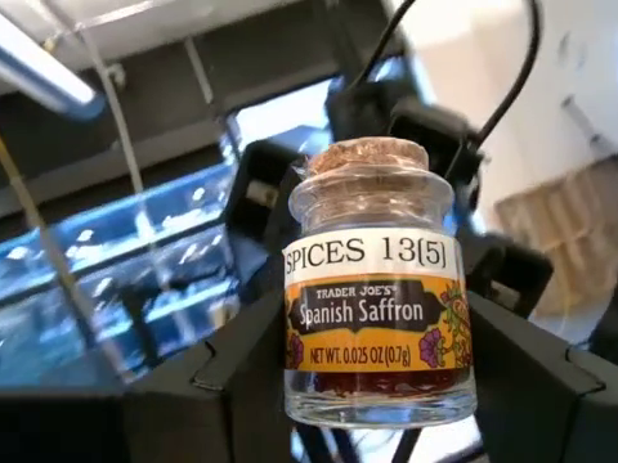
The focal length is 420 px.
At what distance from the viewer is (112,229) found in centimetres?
337.2

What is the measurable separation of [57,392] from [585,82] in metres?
3.966

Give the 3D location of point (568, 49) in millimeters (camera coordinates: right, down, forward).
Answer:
(2045, -1436, 3155)

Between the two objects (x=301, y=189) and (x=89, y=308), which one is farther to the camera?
(x=89, y=308)

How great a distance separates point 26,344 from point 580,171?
4585mm

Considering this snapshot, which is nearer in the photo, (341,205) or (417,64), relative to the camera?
(341,205)

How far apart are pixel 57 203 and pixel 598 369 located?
153.71 inches

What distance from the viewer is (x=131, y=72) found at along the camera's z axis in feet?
11.456

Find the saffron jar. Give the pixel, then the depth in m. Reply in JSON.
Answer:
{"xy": [376, 290], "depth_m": 0.082}

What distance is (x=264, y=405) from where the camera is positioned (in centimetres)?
7.4

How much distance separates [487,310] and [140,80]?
3.885m

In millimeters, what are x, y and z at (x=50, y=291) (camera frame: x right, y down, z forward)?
(-1997, 466, 3319)

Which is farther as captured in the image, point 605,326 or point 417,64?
point 417,64

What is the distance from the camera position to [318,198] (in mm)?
97

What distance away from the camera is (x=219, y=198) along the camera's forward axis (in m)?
3.420

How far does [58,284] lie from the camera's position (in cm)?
332.3

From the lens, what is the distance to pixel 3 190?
338.0cm

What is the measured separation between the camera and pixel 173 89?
3481 millimetres
